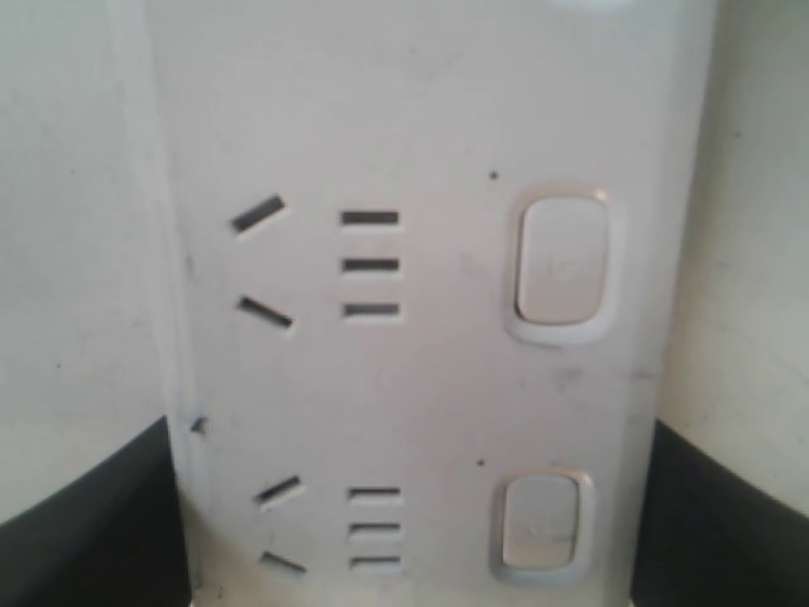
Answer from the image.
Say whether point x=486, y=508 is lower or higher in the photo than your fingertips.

lower

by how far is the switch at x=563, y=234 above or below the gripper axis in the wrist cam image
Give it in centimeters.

up 5.4 cm

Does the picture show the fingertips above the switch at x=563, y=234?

no

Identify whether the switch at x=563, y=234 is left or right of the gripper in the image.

right

